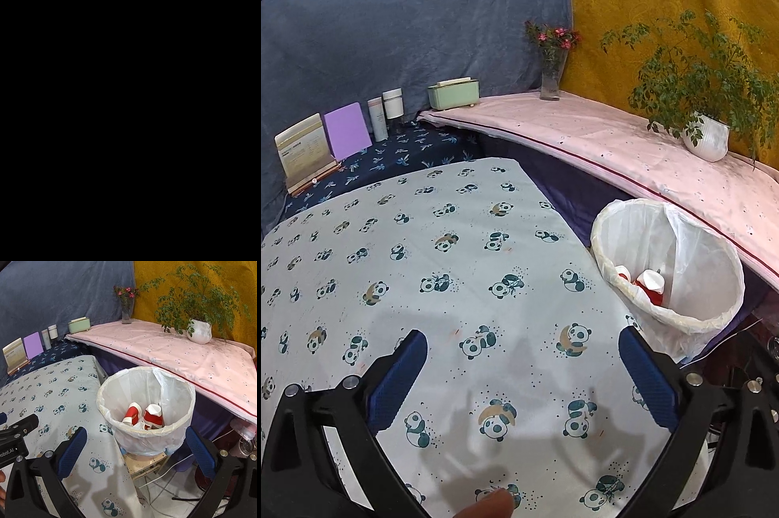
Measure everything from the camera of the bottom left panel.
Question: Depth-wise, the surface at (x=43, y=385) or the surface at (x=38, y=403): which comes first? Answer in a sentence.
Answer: Comparing how far the surface at (x=43, y=385) and the surface at (x=38, y=403) are from the camera, the nearer is the surface at (x=38, y=403).

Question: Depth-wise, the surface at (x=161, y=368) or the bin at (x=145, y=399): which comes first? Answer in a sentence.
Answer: Comparing how far the surface at (x=161, y=368) and the bin at (x=145, y=399) are from the camera, the nearer is the surface at (x=161, y=368).

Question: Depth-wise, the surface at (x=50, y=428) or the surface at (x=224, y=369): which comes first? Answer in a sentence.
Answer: Comparing how far the surface at (x=50, y=428) and the surface at (x=224, y=369) are from the camera, the nearer is the surface at (x=50, y=428).

